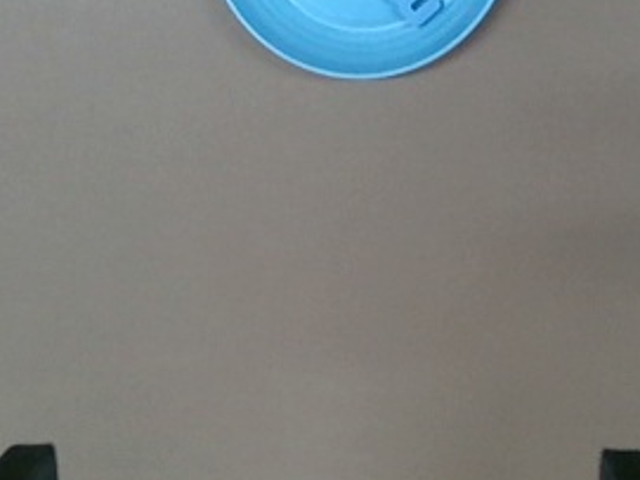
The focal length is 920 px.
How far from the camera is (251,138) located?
2.091 feet

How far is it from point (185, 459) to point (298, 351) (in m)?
0.12

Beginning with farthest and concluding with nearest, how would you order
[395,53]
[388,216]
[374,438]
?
[374,438], [388,216], [395,53]

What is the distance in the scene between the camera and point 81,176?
661 millimetres

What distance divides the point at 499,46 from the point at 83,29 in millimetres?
285

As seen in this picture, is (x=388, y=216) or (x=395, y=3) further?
(x=388, y=216)

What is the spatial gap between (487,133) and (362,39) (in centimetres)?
10.6

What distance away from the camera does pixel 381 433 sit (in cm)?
68.2

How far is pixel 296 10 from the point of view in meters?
0.60

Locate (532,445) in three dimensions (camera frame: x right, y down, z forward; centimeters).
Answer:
(15.5, 14.8, 66.9)

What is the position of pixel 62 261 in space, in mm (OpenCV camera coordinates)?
(-185, 14, 680)

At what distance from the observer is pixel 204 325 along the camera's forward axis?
67.9 cm

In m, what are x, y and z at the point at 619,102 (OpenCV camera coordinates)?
(0.201, -0.092, 0.597)

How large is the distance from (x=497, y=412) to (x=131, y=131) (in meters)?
0.33

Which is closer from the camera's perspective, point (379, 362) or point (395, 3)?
point (395, 3)

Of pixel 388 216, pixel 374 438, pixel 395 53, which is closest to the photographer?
pixel 395 53

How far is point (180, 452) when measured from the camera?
0.71 m

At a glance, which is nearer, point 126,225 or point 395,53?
point 395,53

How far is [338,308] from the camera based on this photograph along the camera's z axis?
0.66 meters

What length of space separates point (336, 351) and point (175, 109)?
20.6cm

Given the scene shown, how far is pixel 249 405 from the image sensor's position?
0.69 meters

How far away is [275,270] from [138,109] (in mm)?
148

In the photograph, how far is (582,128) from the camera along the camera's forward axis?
0.60 m
